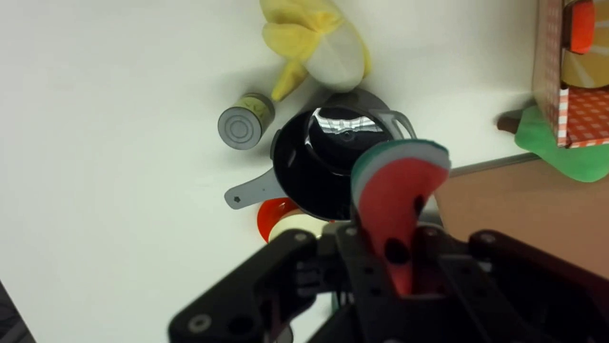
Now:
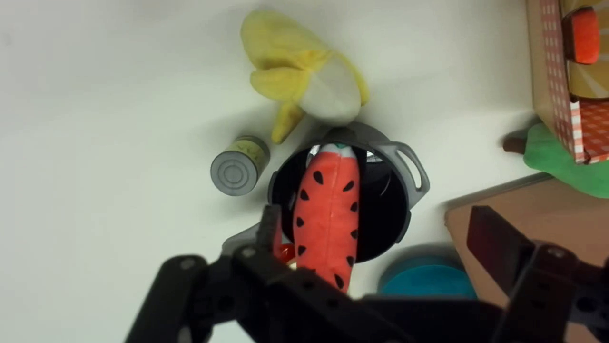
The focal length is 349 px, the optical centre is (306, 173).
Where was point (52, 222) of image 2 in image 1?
[65, 159]
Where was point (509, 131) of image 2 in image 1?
[505, 111]
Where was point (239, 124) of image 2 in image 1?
[247, 80]
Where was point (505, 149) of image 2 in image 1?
[498, 128]
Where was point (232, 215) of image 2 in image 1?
[236, 167]
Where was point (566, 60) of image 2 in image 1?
[562, 48]
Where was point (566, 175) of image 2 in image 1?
[551, 156]
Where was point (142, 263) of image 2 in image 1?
[148, 205]
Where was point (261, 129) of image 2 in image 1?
[268, 87]
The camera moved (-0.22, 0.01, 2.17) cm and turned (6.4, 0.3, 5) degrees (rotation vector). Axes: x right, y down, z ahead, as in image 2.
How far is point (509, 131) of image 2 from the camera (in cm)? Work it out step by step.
Match in image 1: (505, 111)
Lens distortion: small
Corrected for the turn = (505, 111) rotated by (-6.4, -0.3, -5) degrees = (495, 134)
Parallax in x = 495 − 509 = -14 px
Pixels from centre = 495 − 306 = 189 px
Depth = (focal length × move right − pixels from centre × move ahead) ÷ parallax = (349 × (-0.22) − 189 × 2.17) ÷ (-14) = (-76.78 − 410.13) ÷ (-14) = -486.91 ÷ (-14) = 34.8 cm
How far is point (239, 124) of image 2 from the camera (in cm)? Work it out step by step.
Match in image 1: (247, 80)
Lens distortion: small
Corrected for the turn = (247, 80) rotated by (-6.4, -0.3, -5) degrees = (240, 126)
Parallax in y = 126 − 124 = 2 px, too small to triangulate
Depth by eye ≈ 36.4 cm
